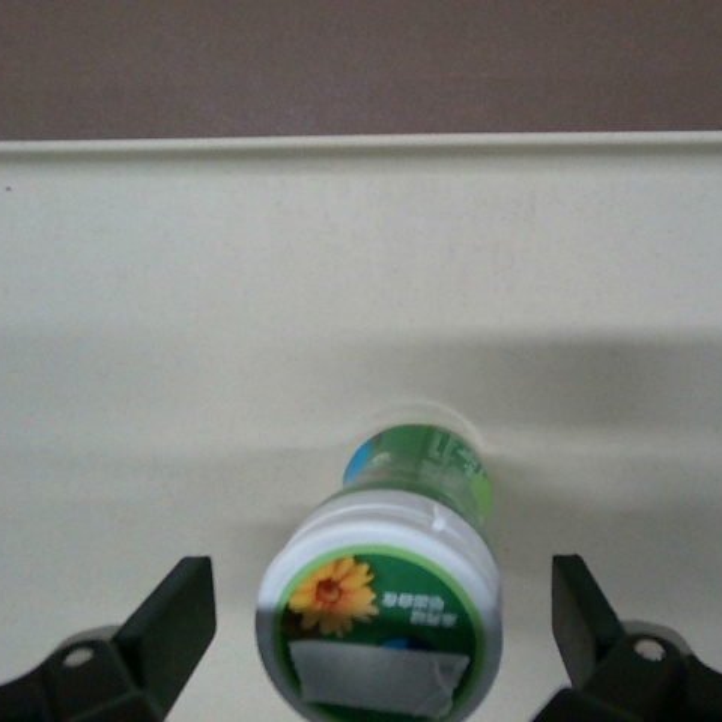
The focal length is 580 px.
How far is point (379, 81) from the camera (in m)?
0.18
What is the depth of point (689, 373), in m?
0.19
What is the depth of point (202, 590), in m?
0.13
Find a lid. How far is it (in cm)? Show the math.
Location: (379, 623)
Edge pixels: (257, 606), (498, 606)
Size in the image = 498 - 257 = 241 px
Actual size: about 5.1 cm
Depth = focal length * actual size / size in the image = 580 * 5.1 / 241 = 12.3 cm
